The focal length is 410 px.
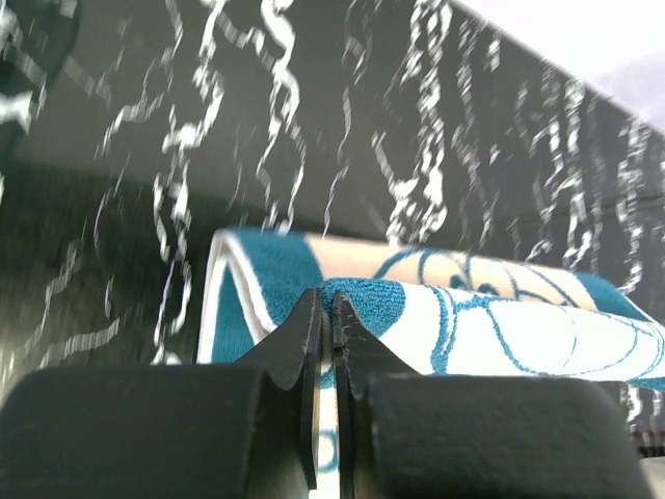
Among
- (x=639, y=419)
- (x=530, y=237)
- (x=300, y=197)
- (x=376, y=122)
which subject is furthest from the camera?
(x=530, y=237)

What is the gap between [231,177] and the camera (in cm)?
24.9

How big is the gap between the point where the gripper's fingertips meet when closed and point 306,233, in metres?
0.127

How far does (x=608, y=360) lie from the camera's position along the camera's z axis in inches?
8.48

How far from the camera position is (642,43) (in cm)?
39.8

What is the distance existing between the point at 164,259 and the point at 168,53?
0.122 meters

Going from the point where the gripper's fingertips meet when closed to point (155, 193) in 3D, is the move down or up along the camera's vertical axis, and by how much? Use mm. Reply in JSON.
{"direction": "up", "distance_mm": 53}

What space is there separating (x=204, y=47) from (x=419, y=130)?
173mm

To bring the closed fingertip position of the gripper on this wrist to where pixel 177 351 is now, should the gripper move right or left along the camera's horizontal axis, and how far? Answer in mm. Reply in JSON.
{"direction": "left", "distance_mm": 86}

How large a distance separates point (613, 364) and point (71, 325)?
286mm

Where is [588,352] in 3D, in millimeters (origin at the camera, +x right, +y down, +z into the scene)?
(132, 51, 207)

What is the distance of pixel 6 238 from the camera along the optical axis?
0.192m

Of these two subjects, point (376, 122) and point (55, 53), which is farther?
point (376, 122)

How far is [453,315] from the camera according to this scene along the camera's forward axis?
0.568 feet

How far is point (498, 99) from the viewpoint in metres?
0.384

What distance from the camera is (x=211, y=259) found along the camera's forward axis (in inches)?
9.23

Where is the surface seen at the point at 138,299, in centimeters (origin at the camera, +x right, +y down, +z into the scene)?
(-10.6, 2.5, 21.8)

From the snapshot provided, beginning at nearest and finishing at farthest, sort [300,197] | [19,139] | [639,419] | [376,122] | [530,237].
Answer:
1. [639,419]
2. [19,139]
3. [300,197]
4. [376,122]
5. [530,237]

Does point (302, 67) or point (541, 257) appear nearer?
point (302, 67)

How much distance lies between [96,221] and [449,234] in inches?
9.96

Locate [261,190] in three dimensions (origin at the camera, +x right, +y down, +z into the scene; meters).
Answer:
(-0.046, -0.040, 0.258)

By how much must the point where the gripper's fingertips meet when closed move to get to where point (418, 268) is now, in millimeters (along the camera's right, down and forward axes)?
(45, -11, 60)

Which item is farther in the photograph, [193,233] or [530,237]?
[530,237]

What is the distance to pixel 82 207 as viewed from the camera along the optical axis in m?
0.209

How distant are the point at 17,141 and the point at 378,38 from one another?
25.4 centimetres

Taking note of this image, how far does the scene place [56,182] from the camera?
0.671 feet

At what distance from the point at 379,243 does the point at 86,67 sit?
20.9 cm
